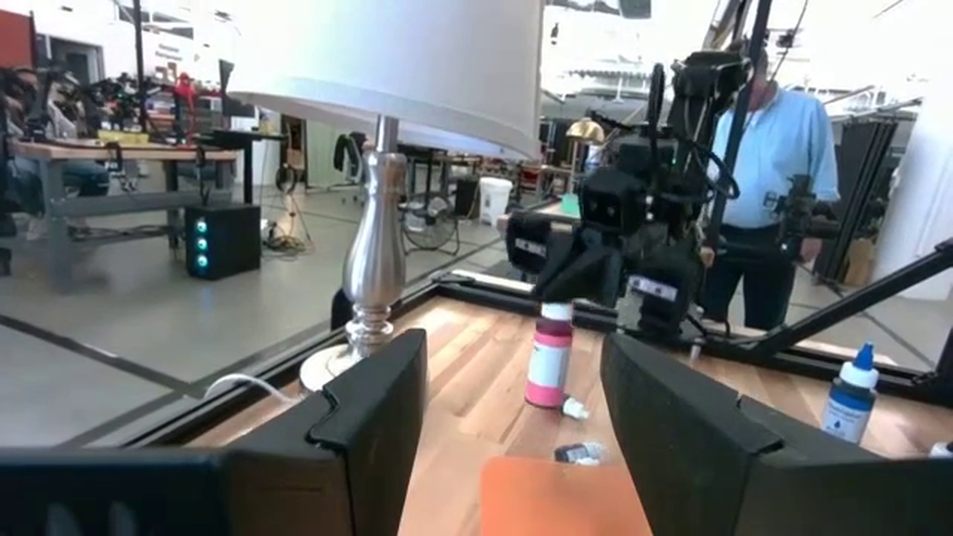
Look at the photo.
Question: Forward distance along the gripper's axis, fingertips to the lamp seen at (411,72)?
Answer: Approx. 23.6 centimetres.

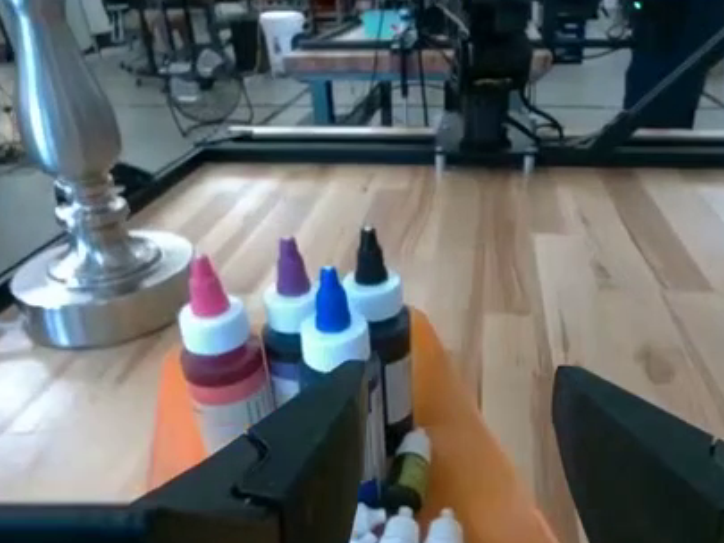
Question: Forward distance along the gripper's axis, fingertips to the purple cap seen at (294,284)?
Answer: Approx. 14.8 centimetres.

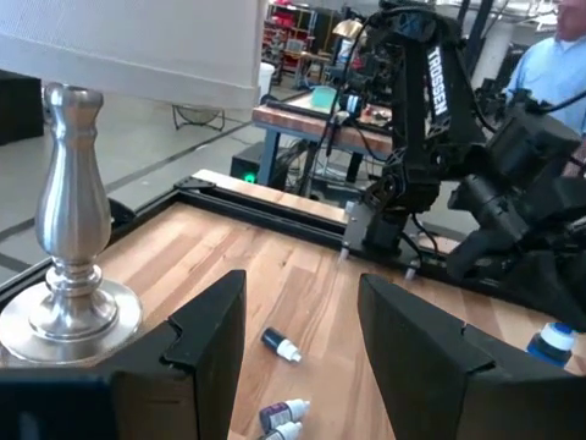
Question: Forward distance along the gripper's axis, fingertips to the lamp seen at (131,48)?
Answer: Approx. 10.9 centimetres.

